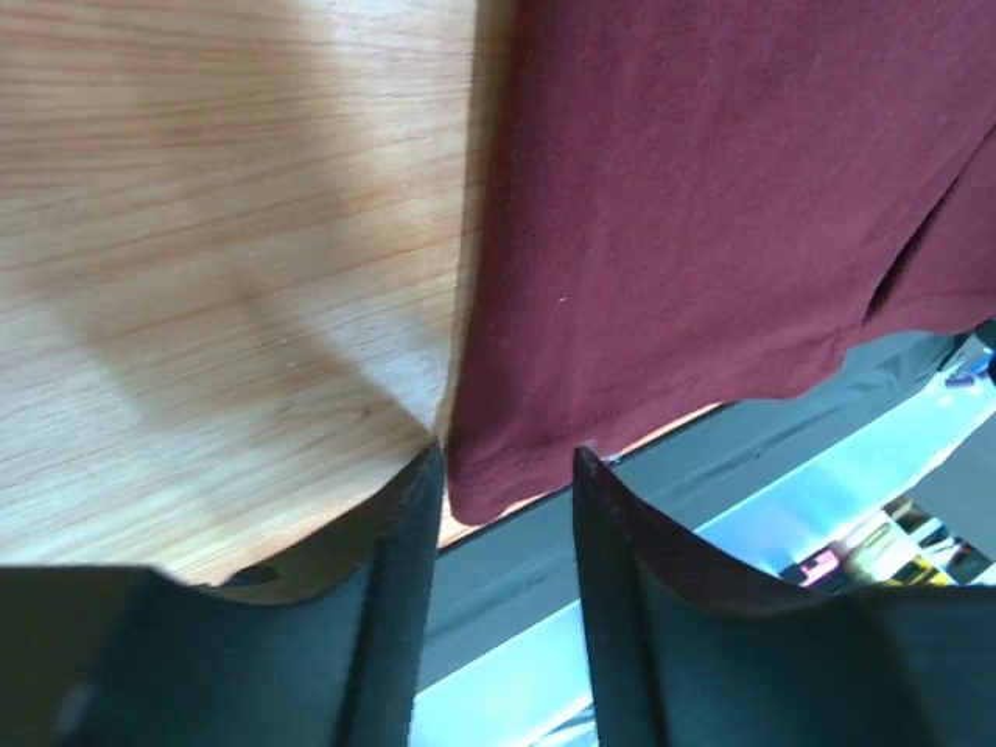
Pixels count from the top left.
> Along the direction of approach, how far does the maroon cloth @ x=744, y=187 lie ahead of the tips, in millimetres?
33 millimetres.
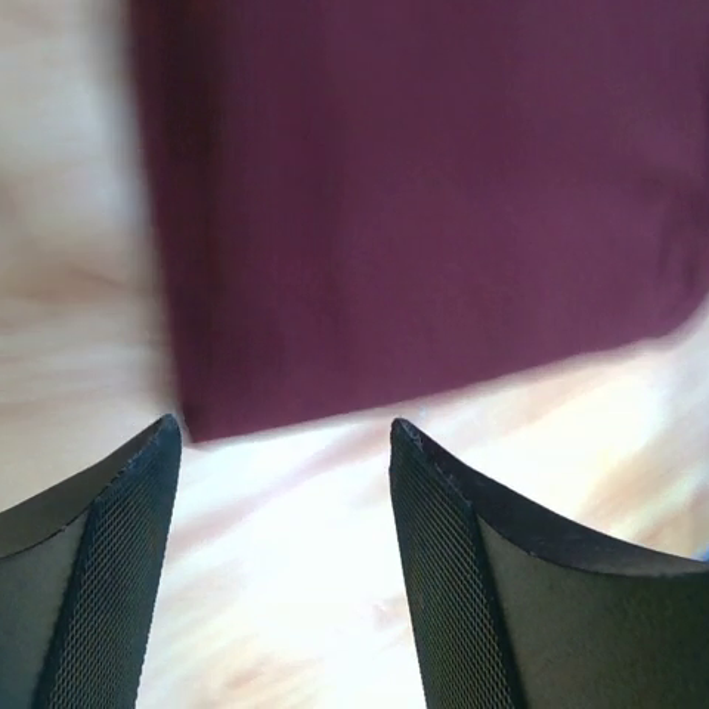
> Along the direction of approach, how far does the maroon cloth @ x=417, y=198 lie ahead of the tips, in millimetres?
98 millimetres.
